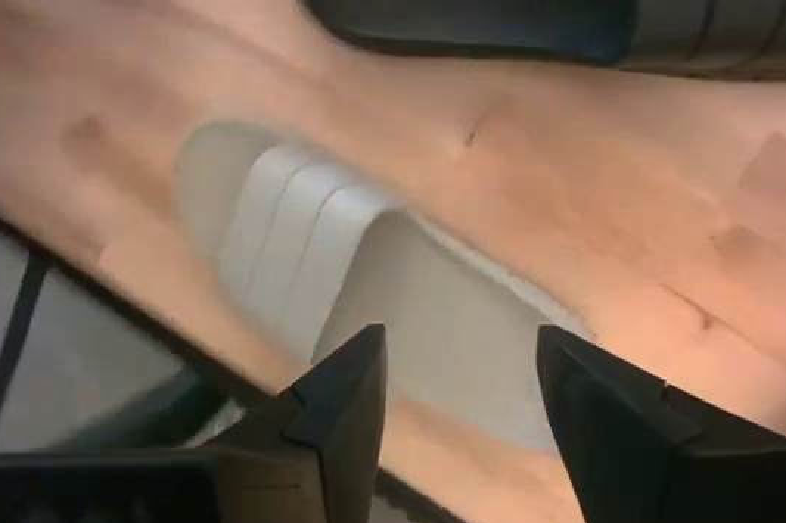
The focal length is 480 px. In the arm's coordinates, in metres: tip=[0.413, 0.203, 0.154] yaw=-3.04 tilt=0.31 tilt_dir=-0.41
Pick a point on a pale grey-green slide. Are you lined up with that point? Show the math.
Pale grey-green slide: at (298, 242)
Where the gripper would land: (530, 243)
Error right in the picture ≈ -0.108 m
Error up in the picture ≈ 0.003 m
Picture right, in the arm's axes = (cos(yaw), sin(yaw)) = (cos(-3.04), sin(-3.04)) = (-0.995, -0.101)
Picture up, in the arm's axes = (-sin(yaw), cos(yaw)) = (0.101, -0.995)
Move = error right · picture right + error up · picture up = -0.108 · (-0.995, -0.101) + 0.003 · (0.101, -0.995) = (0.108, 0.008) m
Target = tip + move = (0.413, 0.203) + (0.108, 0.008) = (0.521, 0.211) m
Length of the move = √(0.108² + 0.008²) = 0.108 m
Lined up (within 0.02 m)? 0.108 ≥ 0.02, so no
